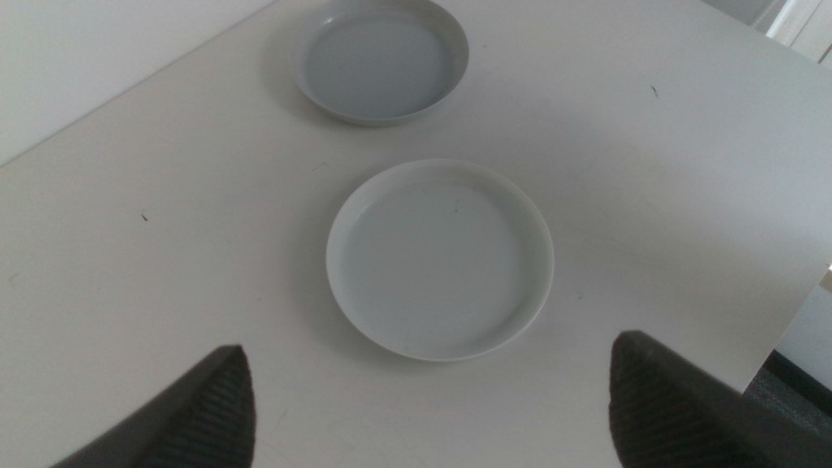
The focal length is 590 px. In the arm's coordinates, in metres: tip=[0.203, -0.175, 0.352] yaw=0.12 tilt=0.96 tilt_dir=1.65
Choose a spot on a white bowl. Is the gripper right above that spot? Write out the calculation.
White bowl: at (440, 258)
Spot straight below the gripper: below the picture
Gap right in the picture ~ 0.031 m
Gap up in the picture ~ 0.226 m
Picture right, in the arm's axes = (cos(yaw), sin(yaw)) = (cos(0.12), sin(0.12)) = (0.993, 0.120)
Picture up, in the arm's axes = (-sin(yaw), cos(yaw)) = (-0.120, 0.993)
Move = gap right * picture right + gap up * picture up = 0.031 * (0.993, 0.120) + 0.226 * (-0.120, 0.993) = (0.004, 0.228) m
Target = tip + move = (0.203, -0.175) + (0.004, 0.228) = (0.207, 0.053) m
Distance to move = sqrt(0.004**2 + 0.228**2) = 0.228 m
Lined up (within 0.02 m)? 0.228 >= 0.02, so no
